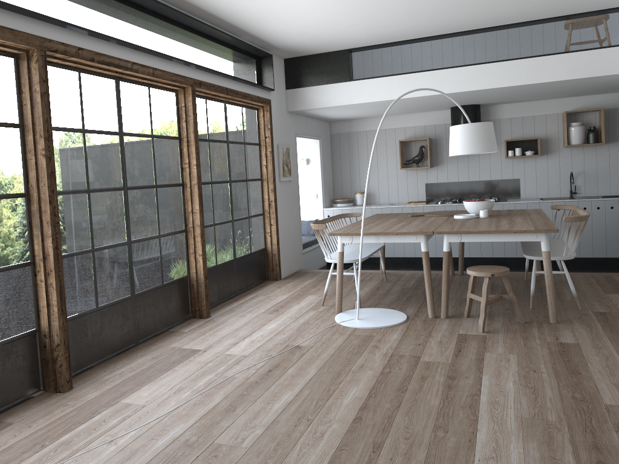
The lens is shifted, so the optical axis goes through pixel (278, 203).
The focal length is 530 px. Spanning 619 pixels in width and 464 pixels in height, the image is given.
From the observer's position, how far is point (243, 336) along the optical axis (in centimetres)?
437

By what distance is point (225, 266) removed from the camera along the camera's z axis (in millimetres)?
5699

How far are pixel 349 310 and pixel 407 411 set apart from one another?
6.93 ft

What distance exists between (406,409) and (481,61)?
183 inches

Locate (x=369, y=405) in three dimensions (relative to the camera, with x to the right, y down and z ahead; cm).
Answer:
(50, 111, 294)

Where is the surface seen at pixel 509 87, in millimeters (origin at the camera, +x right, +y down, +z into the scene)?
(2669, -1336, 6176)

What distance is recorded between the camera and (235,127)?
19.8 ft

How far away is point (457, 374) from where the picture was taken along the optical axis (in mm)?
3296

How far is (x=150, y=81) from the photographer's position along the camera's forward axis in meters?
4.47

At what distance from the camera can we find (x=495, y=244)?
294 inches

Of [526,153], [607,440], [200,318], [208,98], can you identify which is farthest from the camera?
[526,153]

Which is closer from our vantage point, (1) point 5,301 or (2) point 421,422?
(2) point 421,422

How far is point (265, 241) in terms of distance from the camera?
6.65 metres

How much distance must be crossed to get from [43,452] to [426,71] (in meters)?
5.52

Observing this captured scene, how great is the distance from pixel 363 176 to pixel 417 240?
415 cm

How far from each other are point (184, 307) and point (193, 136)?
62.7 inches

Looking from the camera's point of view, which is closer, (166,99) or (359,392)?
(359,392)

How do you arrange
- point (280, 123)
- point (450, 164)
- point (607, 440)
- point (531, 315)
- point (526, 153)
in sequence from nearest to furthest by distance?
point (607, 440) → point (531, 315) → point (280, 123) → point (526, 153) → point (450, 164)

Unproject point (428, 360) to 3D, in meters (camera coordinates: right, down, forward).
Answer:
(1.01, 1.05, 3.56)

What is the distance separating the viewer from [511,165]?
308 inches

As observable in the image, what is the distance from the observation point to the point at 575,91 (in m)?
6.88

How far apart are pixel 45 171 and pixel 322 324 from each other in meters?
2.54

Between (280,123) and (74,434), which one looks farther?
(280,123)
